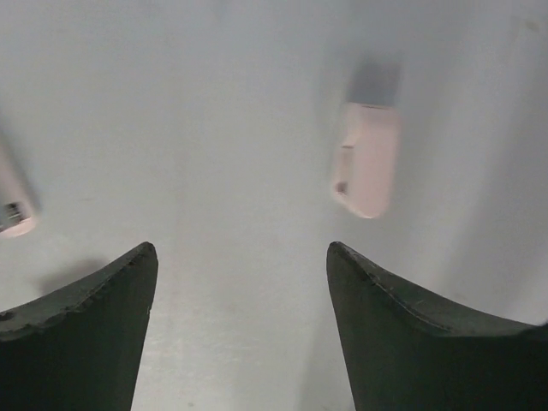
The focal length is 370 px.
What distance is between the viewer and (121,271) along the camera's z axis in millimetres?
105

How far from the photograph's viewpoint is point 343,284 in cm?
12.5

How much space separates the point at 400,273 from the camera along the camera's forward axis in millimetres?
286

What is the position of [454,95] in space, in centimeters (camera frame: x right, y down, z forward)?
(11.5, -7.1, 24.5)

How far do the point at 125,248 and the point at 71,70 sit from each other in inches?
4.71

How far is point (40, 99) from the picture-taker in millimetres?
211

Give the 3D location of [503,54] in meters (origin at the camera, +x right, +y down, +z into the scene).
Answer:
(0.143, -0.094, 0.241)

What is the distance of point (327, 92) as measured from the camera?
0.234 metres

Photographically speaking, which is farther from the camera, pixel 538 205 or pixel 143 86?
pixel 538 205

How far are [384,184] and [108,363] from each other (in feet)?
0.587

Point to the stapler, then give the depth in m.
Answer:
(372,163), 0.221 m

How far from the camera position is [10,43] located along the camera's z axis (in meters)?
0.199

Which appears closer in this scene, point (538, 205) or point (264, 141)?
point (264, 141)

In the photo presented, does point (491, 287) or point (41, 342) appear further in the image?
point (491, 287)

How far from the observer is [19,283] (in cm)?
24.9

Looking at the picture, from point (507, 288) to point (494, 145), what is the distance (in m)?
0.119

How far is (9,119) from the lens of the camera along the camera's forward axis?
212 millimetres

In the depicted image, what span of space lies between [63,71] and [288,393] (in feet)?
0.972
